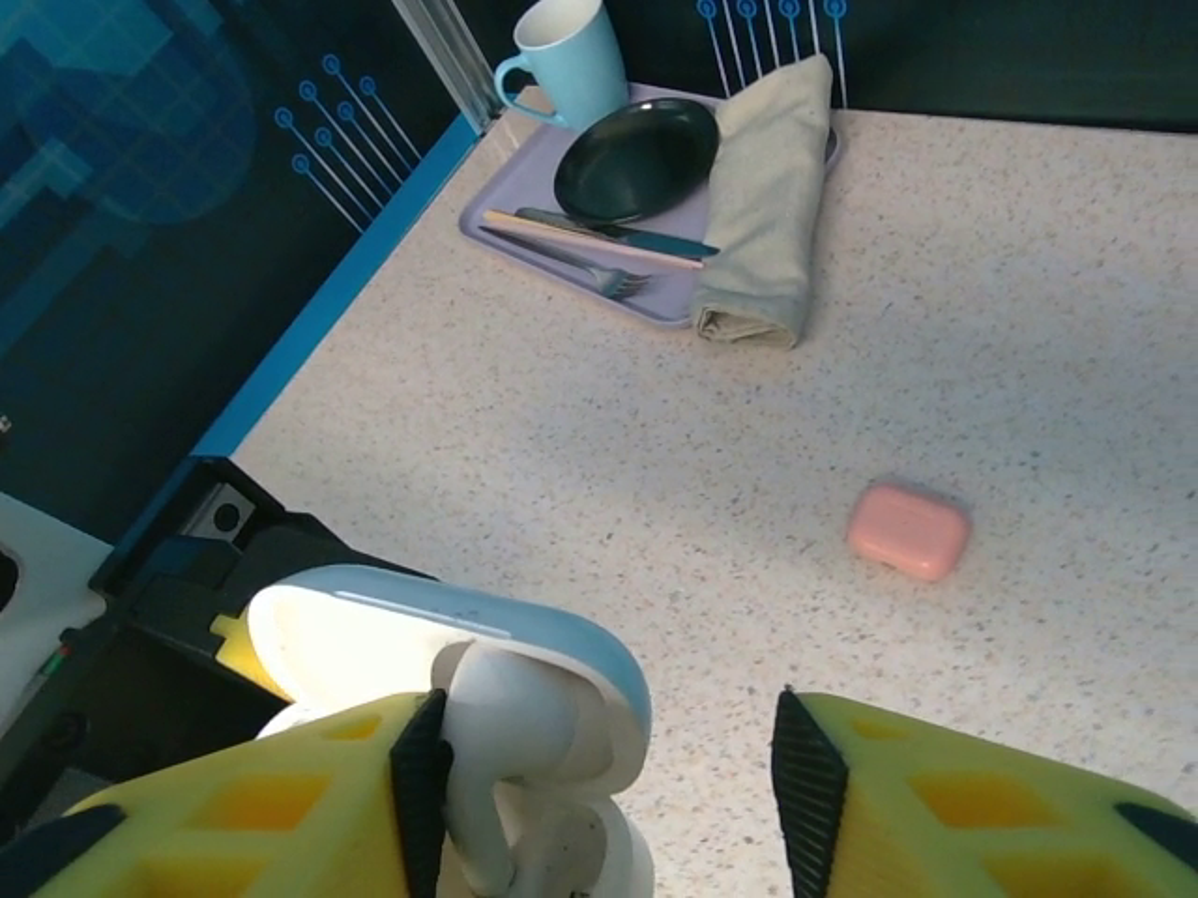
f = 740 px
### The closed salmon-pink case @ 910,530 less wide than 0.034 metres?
No.

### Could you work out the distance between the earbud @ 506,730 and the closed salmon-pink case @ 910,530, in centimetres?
36 centimetres.

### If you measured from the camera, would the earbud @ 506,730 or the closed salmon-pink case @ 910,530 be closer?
The earbud.

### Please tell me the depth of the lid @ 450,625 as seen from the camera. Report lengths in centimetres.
9 centimetres.

